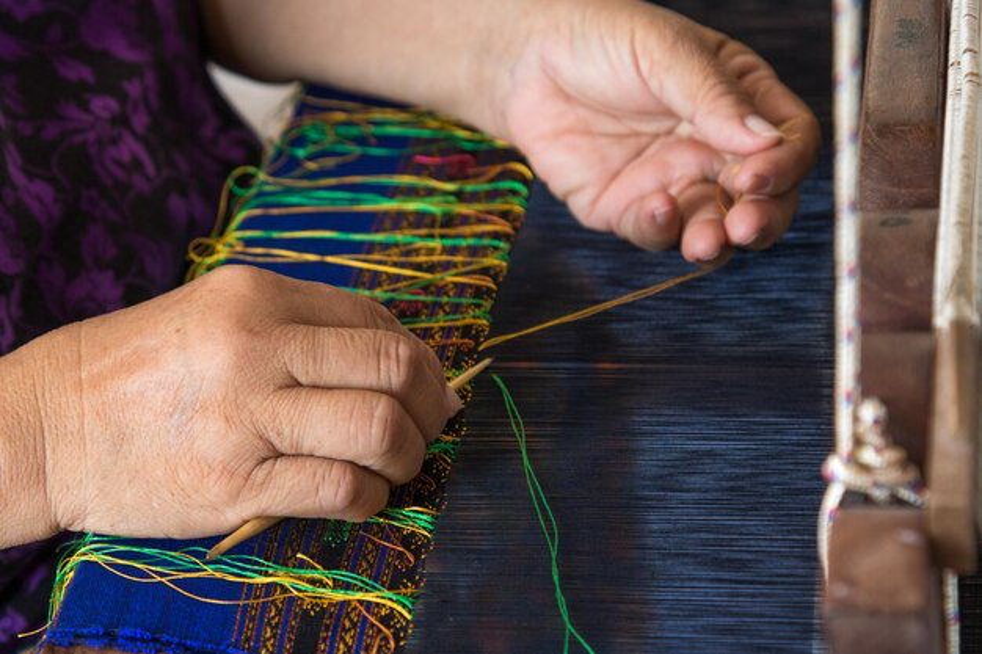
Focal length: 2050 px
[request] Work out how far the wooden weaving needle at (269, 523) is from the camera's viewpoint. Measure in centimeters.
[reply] 80.3 centimeters
